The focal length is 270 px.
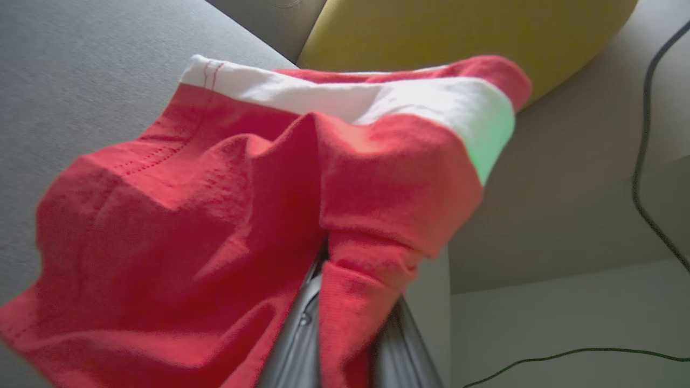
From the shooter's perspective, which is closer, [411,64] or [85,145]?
[85,145]

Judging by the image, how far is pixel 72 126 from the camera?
0.156m

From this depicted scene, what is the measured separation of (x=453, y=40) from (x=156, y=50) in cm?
30.2

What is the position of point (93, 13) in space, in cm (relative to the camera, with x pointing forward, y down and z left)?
(19.1, -13.7, 19.1)

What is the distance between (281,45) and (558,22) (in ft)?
1.217

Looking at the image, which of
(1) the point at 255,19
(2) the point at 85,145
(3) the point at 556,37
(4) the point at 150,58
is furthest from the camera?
(1) the point at 255,19

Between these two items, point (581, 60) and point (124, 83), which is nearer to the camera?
point (124, 83)

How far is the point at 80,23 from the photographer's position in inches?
7.17

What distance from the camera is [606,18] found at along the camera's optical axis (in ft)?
0.859

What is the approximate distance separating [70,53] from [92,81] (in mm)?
25

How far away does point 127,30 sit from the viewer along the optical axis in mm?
202

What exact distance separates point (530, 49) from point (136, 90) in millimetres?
390

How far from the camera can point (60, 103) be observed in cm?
15.7

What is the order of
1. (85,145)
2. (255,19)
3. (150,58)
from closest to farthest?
(85,145)
(150,58)
(255,19)

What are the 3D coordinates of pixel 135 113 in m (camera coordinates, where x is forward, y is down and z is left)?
(0.181, -0.055, 0.145)

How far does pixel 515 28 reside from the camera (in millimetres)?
284

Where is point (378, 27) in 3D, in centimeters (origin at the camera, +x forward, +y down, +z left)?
(32.9, -20.7, -4.3)

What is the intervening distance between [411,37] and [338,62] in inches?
4.30

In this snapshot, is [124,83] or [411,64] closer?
[124,83]

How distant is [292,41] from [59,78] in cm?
34.5

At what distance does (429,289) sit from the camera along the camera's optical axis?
0.329 metres

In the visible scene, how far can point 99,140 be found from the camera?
6.37 inches

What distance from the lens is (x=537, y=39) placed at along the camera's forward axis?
0.945ft
